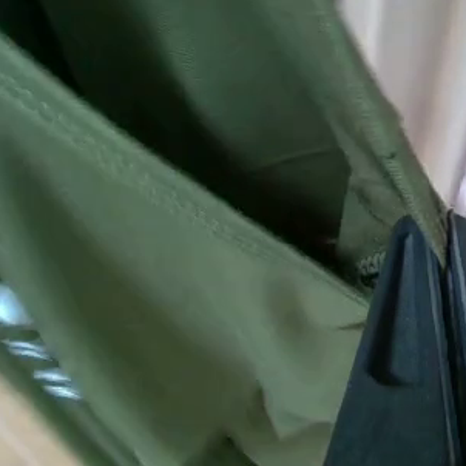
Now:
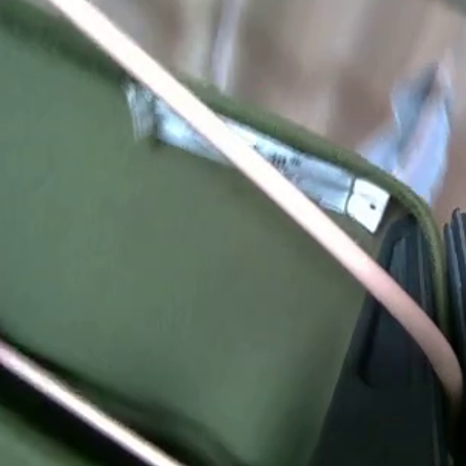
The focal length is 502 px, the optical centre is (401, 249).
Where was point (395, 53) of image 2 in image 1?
out of view
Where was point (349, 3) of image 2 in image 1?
out of view
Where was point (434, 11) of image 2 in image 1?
out of view
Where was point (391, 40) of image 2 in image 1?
out of view
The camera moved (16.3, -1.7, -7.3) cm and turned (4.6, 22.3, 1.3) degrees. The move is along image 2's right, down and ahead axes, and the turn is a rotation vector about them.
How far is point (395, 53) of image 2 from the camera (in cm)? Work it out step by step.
In image 1: out of view, so can't triangulate
Estimated depth ≈ 66.6 cm
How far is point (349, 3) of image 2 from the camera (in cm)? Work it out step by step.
In image 1: out of view, so can't triangulate
Estimated depth ≈ 63.8 cm
